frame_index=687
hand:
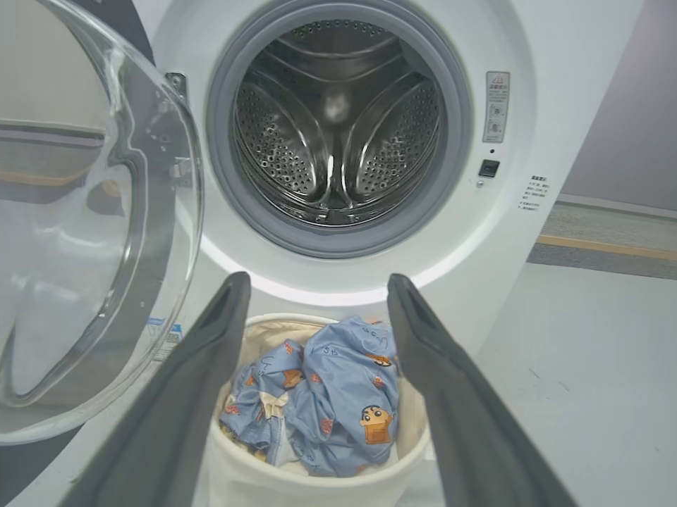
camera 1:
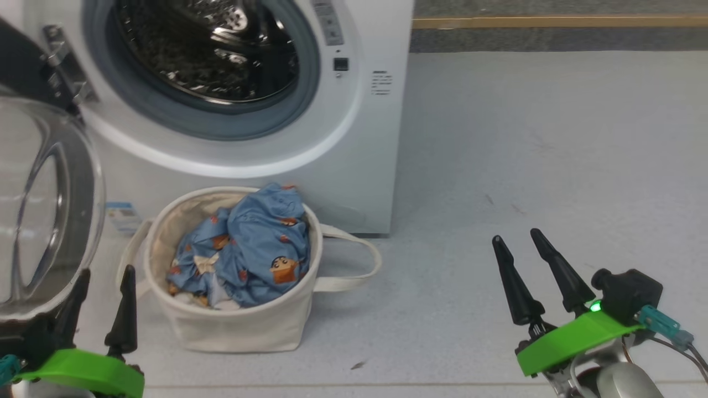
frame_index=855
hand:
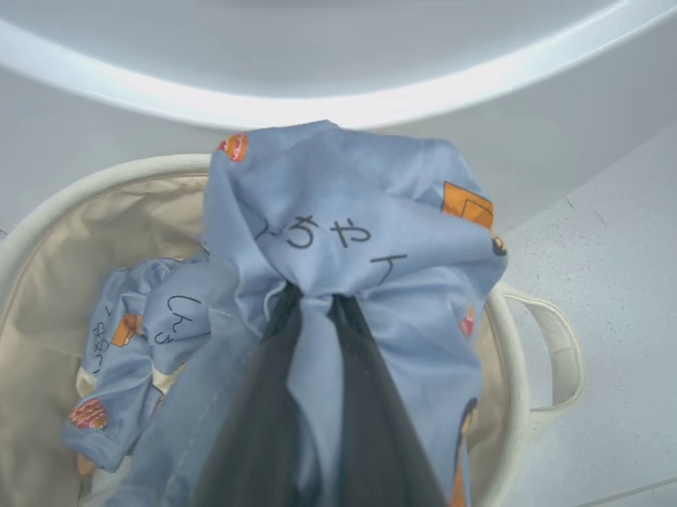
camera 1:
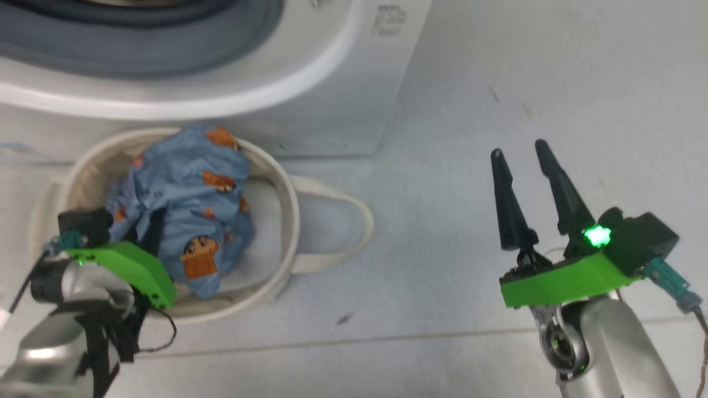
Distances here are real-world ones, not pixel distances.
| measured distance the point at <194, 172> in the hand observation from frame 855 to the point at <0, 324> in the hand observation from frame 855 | 0.13 meters |
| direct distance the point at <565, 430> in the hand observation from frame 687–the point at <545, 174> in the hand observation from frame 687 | 0.54 meters |
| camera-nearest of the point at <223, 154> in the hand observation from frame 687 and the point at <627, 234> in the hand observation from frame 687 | The point at <223, 154> in the hand observation from frame 687 |
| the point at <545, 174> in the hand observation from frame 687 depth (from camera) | 0.44 meters |
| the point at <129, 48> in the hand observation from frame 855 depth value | 0.17 meters |
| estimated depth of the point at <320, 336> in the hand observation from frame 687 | 0.52 meters |
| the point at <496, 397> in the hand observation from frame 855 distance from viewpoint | 0.23 meters |
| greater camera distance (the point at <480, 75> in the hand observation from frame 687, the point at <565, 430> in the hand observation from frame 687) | The point at <565, 430> in the hand observation from frame 687 |
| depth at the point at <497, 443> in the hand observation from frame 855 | 0.21 meters |
